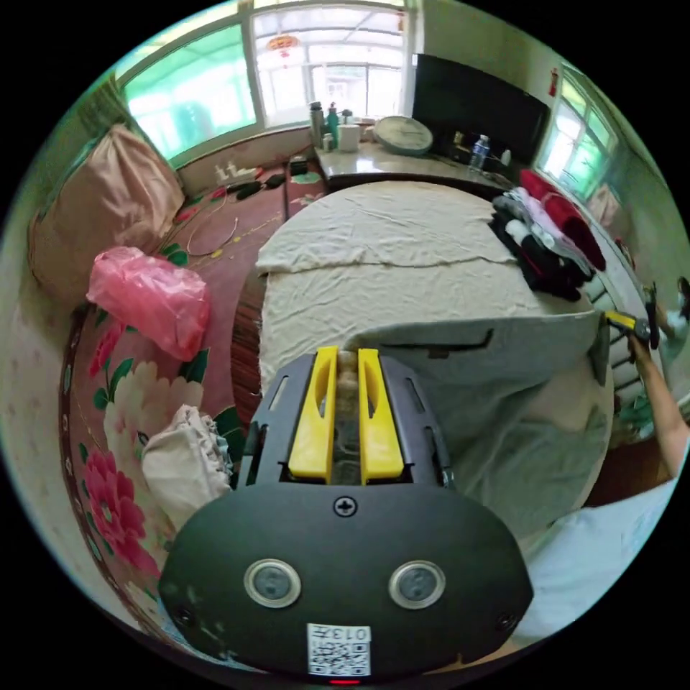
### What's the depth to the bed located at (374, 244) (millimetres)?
473 mm

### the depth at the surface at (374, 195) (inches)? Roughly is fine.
23 in

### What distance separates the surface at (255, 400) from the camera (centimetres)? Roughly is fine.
33 cm

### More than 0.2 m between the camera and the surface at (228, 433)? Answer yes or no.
yes

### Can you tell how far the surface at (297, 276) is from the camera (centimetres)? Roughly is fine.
43 cm

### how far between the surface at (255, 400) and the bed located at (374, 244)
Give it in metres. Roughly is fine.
0.45 m

